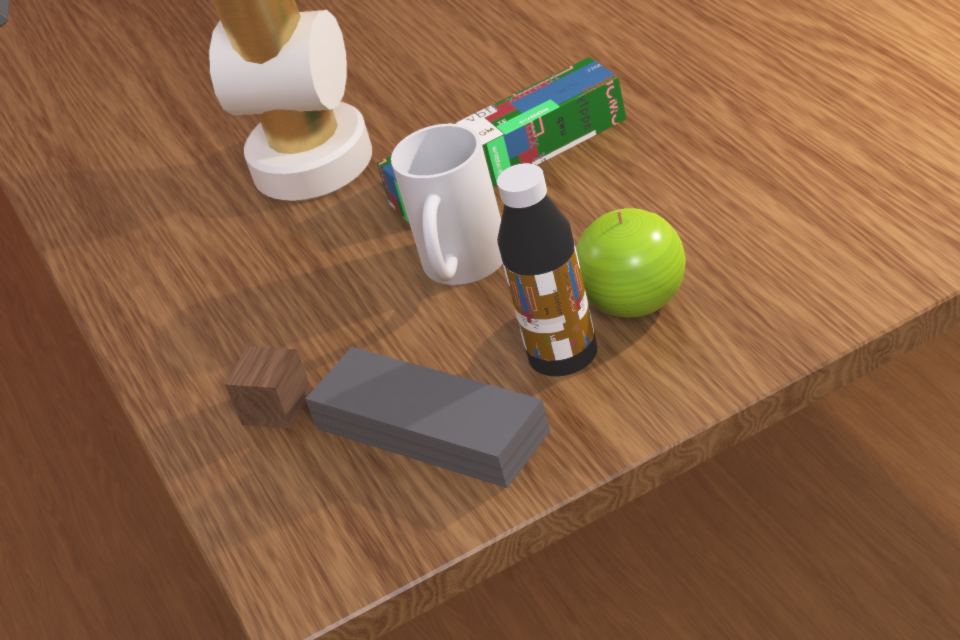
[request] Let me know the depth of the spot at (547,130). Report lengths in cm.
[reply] Around 137 cm
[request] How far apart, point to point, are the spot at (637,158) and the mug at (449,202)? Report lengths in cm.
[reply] Around 19 cm
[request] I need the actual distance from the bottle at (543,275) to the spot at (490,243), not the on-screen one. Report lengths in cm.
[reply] Around 15 cm
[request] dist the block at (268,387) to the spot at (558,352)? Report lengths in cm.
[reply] Around 20 cm
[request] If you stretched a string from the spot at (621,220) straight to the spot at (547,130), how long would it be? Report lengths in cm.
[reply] Around 21 cm
